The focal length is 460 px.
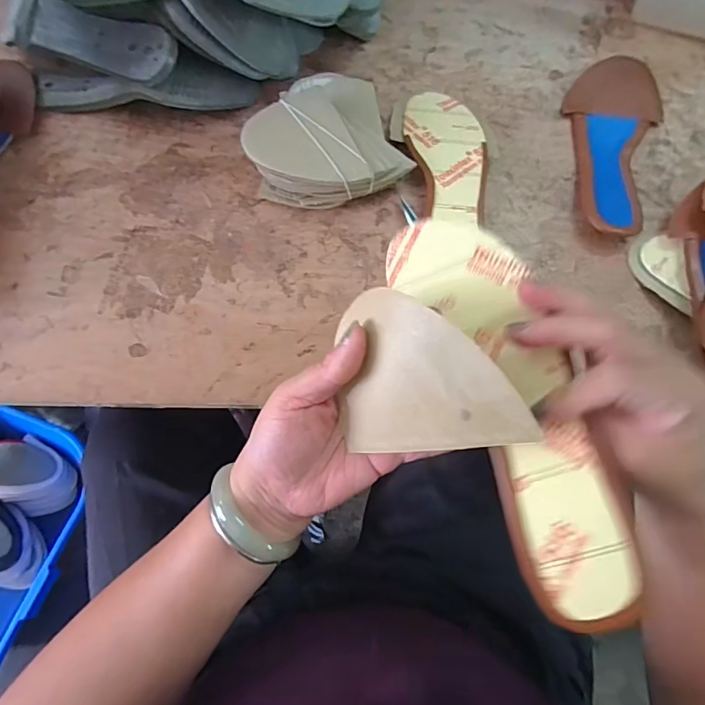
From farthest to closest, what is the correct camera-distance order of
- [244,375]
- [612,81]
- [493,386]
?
[612,81] → [244,375] → [493,386]

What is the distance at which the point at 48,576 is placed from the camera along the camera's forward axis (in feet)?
2.637

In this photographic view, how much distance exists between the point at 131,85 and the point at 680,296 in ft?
1.771

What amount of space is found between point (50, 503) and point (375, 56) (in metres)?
1.003

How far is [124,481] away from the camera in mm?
504

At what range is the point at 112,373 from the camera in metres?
0.369

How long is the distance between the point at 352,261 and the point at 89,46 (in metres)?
0.317

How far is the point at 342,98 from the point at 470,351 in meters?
0.330

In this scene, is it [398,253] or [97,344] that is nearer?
[398,253]

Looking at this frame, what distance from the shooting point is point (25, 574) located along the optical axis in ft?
2.954

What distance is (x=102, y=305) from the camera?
1.282ft

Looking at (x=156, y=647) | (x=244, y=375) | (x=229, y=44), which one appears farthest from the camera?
(x=229, y=44)

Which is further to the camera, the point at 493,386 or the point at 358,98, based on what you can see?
the point at 358,98

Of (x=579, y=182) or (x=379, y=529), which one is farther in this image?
(x=379, y=529)

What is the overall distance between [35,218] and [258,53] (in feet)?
0.844

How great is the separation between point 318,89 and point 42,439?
898 millimetres

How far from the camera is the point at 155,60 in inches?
16.40

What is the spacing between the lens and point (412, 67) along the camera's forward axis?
1.680 feet

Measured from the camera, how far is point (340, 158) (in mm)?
405

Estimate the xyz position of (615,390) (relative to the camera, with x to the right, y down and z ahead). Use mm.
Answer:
(124, 18, 217)

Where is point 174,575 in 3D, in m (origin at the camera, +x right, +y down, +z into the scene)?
(-0.106, 0.134, 0.274)

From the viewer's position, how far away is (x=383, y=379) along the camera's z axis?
25.0cm

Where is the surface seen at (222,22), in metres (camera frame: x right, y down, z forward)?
(-0.117, -0.296, 0.412)
